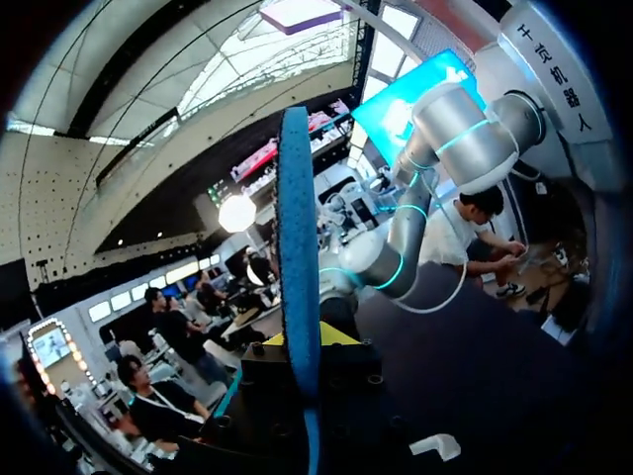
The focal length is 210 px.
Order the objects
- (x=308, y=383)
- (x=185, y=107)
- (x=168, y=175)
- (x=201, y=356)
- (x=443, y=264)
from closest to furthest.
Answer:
(x=308, y=383) < (x=443, y=264) < (x=201, y=356) < (x=185, y=107) < (x=168, y=175)

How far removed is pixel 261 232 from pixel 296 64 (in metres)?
5.27

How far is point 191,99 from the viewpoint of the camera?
3.56 meters

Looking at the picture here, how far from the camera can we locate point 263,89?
167.38 inches

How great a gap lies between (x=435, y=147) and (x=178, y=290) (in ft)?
24.82

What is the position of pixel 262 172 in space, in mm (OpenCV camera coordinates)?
(-1730, -2286, 6497)

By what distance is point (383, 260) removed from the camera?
414 millimetres

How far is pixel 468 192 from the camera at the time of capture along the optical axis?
0.26 m

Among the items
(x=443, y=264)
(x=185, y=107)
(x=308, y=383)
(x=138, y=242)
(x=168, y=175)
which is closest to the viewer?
(x=308, y=383)

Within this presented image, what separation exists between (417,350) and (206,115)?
18.966 feet

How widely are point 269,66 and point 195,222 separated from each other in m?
5.58

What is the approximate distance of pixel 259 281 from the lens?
12.998ft

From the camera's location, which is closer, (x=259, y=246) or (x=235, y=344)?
(x=235, y=344)

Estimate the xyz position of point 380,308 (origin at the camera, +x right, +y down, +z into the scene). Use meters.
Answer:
(0.291, 0.295, 0.870)

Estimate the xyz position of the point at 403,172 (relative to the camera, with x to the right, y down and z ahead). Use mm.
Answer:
(236, -186, 507)

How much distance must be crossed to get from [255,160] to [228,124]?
1.72 meters

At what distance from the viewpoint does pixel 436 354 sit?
1.437 feet

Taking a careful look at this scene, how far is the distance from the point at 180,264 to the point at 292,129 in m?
7.93

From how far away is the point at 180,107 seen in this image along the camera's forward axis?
3.56m

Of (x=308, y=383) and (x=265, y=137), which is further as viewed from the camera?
(x=265, y=137)

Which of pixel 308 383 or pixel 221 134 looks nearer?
pixel 308 383

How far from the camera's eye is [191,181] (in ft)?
17.48

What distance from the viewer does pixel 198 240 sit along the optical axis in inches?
266.84
